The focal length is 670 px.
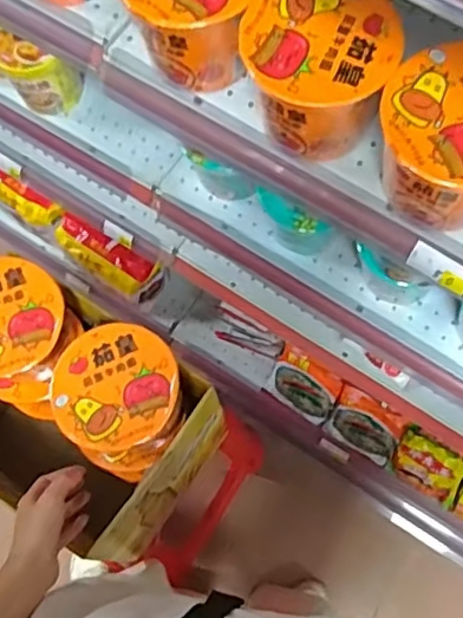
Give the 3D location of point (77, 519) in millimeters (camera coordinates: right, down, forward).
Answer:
(-159, 218, 693)

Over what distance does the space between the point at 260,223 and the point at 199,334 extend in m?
0.456

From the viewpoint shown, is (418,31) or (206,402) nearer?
(418,31)

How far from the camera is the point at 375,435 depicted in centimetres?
118.4

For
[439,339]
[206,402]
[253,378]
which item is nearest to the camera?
[206,402]

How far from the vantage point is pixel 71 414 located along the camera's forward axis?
695 mm

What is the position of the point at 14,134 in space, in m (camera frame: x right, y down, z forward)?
(-0.364, -0.292, 1.178)

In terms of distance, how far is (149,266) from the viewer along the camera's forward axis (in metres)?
1.234

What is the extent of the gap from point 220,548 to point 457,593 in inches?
18.80

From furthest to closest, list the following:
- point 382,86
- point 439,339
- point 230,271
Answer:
point 230,271
point 439,339
point 382,86

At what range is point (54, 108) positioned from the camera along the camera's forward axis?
100.1 centimetres

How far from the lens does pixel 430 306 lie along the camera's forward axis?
87.3 centimetres

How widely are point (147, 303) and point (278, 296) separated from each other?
1.146 feet

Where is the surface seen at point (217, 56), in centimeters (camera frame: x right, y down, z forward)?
(-1.2, -23.3, 64.3)

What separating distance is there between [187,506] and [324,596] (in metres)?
0.350

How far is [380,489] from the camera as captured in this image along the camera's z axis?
1.254 meters

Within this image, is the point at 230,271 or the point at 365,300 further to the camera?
the point at 230,271

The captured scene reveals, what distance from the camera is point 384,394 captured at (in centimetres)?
114.4

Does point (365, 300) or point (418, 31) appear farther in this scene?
point (365, 300)

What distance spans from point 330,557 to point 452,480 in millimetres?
347

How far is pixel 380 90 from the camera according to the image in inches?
21.71

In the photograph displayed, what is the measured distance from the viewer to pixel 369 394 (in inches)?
45.55

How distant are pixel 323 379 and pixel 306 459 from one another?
28.3 cm
